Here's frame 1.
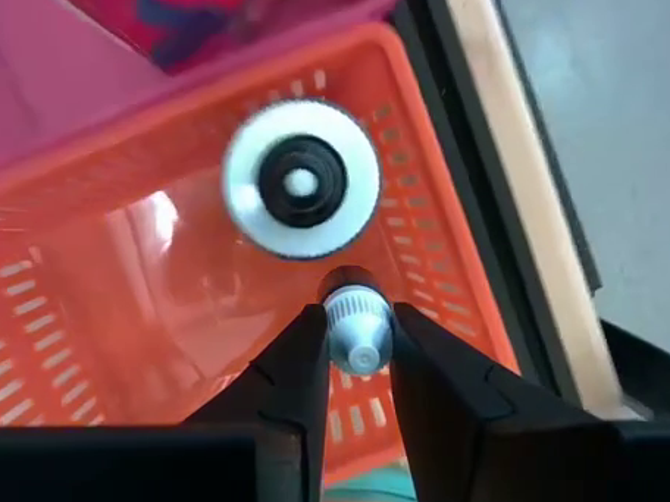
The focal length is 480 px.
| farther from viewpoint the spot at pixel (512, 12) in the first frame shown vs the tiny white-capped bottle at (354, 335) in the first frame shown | The spot at pixel (512, 12) in the first frame shown |
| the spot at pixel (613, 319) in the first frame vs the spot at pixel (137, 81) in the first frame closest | The spot at pixel (137, 81) in the first frame |
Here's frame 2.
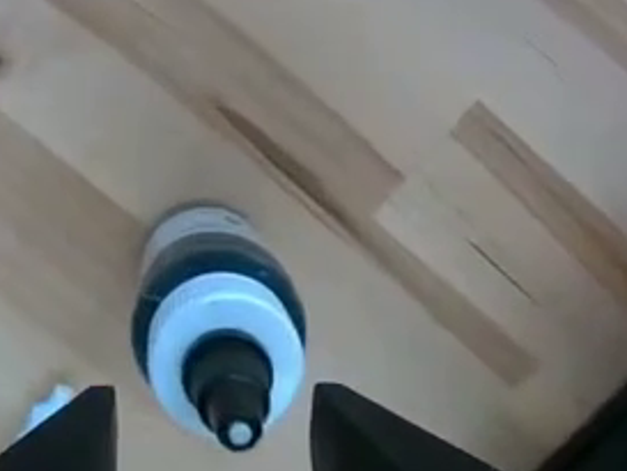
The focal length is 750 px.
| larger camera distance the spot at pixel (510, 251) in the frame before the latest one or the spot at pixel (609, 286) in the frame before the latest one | The spot at pixel (609, 286) in the frame before the latest one |
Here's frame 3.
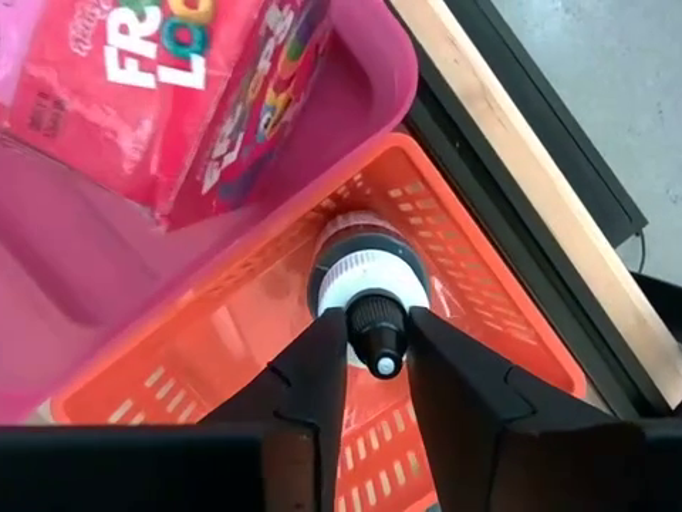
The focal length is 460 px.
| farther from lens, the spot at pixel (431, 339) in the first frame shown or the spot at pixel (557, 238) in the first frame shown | The spot at pixel (557, 238) in the first frame shown |
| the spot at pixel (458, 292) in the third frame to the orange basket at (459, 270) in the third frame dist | 2.4 cm |
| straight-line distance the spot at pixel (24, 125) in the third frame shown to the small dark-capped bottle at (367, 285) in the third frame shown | 7.3 cm |
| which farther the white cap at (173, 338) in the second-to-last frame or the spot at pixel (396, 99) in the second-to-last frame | The spot at pixel (396, 99) in the second-to-last frame |
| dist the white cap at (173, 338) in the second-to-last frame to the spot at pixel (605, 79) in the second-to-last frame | 15.7 cm |
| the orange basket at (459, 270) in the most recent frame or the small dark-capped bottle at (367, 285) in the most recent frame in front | The small dark-capped bottle |
